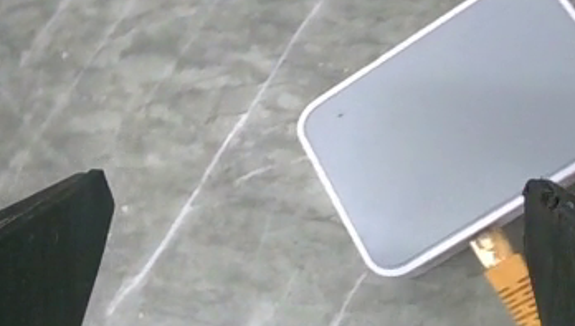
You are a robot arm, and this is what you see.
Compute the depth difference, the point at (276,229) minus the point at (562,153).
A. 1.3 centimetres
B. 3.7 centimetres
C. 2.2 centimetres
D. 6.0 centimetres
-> D
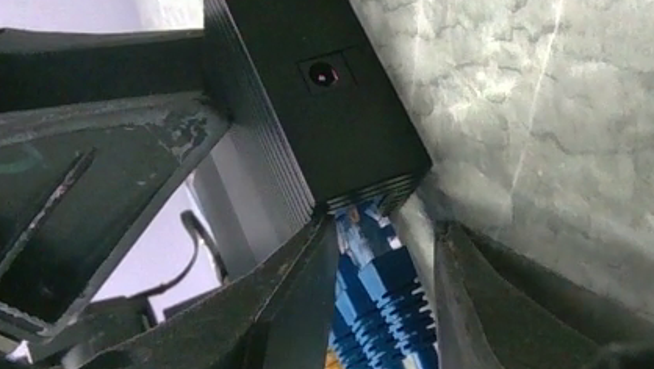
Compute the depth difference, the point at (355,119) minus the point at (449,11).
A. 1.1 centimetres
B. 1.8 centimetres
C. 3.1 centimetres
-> C
